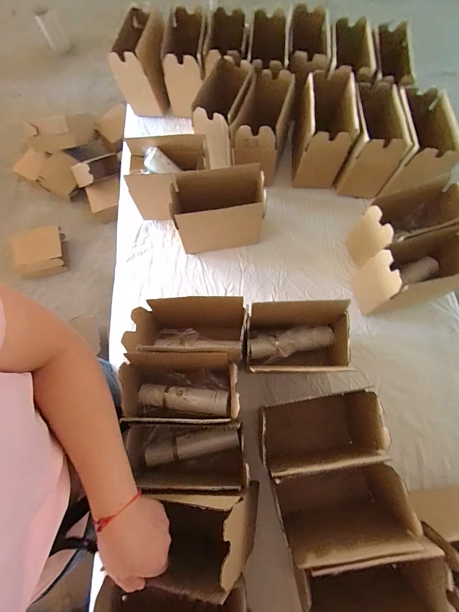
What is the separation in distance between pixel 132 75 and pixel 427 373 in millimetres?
1025

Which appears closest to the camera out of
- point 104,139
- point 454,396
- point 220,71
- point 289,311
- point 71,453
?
point 71,453

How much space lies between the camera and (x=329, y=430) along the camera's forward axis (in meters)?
0.538

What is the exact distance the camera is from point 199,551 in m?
0.541

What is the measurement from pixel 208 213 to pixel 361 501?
0.612 meters

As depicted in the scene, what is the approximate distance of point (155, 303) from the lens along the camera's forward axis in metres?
0.513

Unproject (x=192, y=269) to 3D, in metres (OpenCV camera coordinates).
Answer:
(-0.090, -0.089, 0.692)

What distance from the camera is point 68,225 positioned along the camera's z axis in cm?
145.0

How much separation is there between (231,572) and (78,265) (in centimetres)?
141.5

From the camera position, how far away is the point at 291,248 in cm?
71.1

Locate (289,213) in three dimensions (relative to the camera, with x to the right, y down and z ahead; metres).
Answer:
(0.154, -0.237, 0.735)

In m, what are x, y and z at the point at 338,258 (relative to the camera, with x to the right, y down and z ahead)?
(0.266, -0.115, 0.695)

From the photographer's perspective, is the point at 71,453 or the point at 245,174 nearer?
the point at 71,453

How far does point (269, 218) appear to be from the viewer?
0.731 metres

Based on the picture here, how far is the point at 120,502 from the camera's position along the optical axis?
0.315 metres

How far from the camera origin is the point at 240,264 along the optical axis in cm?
69.9

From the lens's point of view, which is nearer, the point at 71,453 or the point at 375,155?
the point at 71,453

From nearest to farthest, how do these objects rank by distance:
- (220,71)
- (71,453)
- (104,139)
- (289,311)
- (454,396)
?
1. (71,453)
2. (289,311)
3. (454,396)
4. (220,71)
5. (104,139)

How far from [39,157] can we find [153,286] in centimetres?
129.5

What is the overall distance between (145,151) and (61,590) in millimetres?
1419

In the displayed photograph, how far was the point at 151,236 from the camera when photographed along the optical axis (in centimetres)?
74.1

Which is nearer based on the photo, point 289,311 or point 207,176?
point 289,311

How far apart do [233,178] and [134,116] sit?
505 mm
